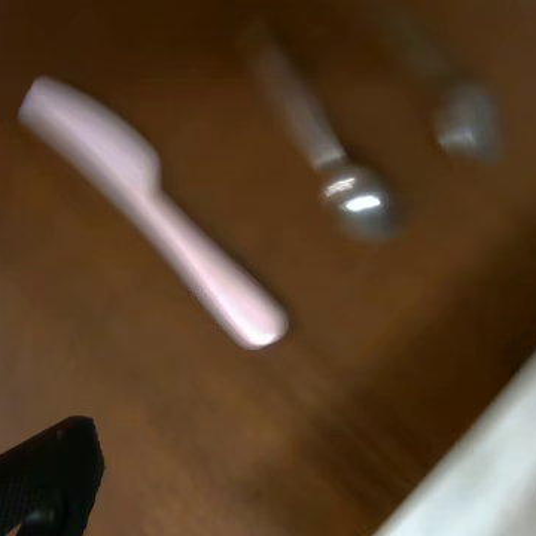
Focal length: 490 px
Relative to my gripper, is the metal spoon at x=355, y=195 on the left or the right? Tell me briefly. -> Measured against the claw, the metal spoon at x=355, y=195 lies right.
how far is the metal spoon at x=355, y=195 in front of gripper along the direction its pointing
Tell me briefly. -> The gripper's remaining advance to be level with the metal spoon at x=355, y=195 is 6.9 inches.
